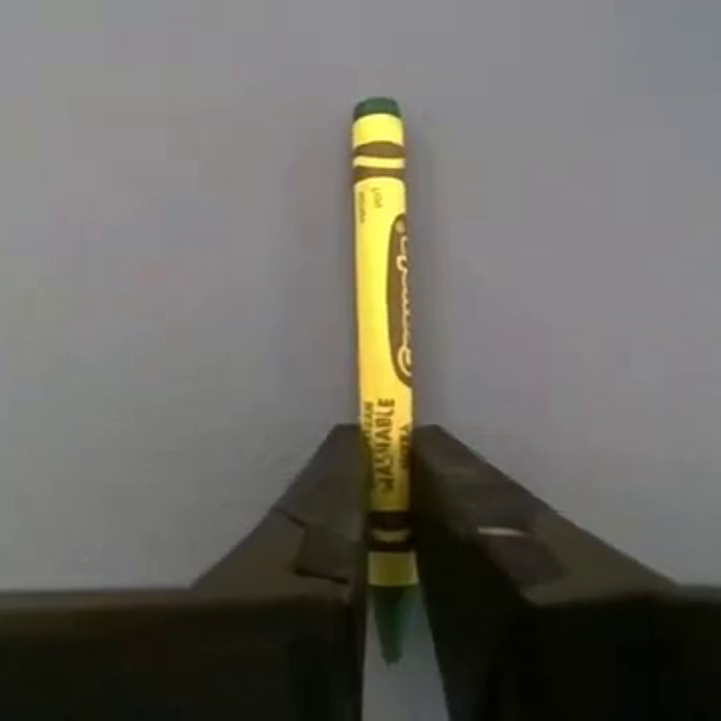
Question: Before I go further, how long is the yellow crayon at <377, 119> (millimeters)? Answer in JSON.
Answer: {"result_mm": 74}

Question: Estimate depth: the yellow crayon at <377, 119>. [millimeters] Answer in JSON.
Answer: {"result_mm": 101}

